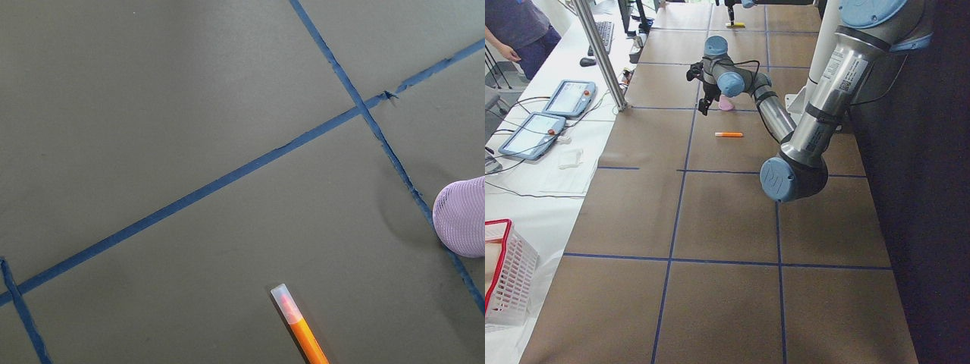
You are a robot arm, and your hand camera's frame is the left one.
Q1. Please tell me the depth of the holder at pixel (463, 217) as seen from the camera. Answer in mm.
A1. 340 mm

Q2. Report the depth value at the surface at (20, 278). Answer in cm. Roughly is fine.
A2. 33 cm

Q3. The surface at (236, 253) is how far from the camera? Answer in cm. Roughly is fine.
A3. 35 cm

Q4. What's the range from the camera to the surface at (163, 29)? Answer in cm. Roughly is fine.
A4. 39 cm

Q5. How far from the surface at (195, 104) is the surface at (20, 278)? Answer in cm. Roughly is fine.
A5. 24 cm

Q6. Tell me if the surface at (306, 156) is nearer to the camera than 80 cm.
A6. yes

